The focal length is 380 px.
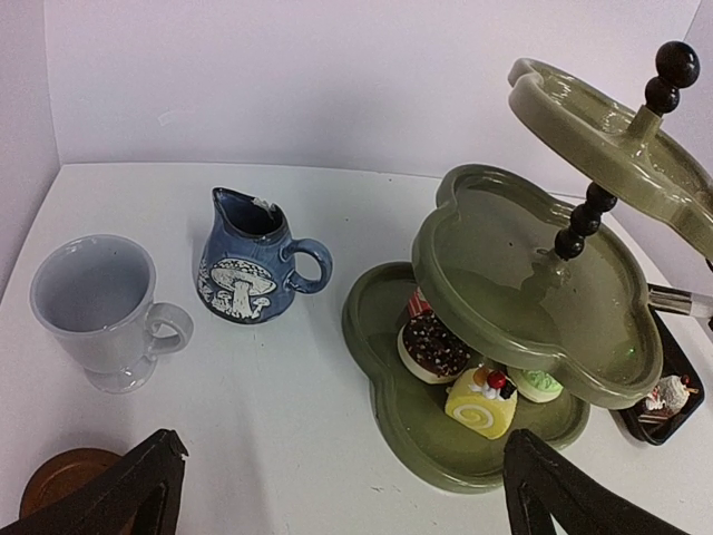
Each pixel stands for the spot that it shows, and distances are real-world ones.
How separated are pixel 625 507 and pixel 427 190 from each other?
1.831 feet

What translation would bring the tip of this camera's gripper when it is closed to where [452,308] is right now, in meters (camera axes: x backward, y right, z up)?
(-0.114, 0.061, 0.026)

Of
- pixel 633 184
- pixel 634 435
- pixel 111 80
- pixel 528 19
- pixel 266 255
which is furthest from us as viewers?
pixel 528 19

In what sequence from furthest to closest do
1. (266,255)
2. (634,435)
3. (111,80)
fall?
(111,80), (634,435), (266,255)

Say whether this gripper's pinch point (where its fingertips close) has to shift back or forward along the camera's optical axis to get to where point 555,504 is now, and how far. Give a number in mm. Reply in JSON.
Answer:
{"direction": "back", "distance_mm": 30}

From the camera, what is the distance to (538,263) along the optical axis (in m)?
0.266

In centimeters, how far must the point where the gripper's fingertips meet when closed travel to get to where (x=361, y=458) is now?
19.4

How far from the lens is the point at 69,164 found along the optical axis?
43.2 cm

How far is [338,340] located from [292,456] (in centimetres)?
11.7

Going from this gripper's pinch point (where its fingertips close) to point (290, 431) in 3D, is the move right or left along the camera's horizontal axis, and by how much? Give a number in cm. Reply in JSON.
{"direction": "left", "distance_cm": 4.1}

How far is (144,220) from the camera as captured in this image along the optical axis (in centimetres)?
38.1

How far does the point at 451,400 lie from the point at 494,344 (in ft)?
0.376

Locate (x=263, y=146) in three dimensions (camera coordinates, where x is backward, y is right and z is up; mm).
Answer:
(-517, -117, 163)

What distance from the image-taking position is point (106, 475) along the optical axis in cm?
6.3

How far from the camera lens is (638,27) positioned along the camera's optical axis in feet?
1.568

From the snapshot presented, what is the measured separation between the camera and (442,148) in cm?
59.7

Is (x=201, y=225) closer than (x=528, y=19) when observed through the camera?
Yes

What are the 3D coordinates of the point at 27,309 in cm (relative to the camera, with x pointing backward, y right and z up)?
(-25.9, -29.1, -4.4)

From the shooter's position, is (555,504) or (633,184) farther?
(633,184)

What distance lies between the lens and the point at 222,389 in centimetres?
27.4

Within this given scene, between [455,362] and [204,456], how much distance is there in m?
0.215

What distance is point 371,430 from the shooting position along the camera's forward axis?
280mm

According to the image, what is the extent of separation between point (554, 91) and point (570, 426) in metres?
0.306

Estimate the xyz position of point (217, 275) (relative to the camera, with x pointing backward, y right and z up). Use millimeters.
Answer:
(-299, -105, -12)

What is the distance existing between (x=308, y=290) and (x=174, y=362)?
12.9 cm

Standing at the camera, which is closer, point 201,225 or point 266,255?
point 266,255

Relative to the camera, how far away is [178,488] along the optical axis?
8.8cm
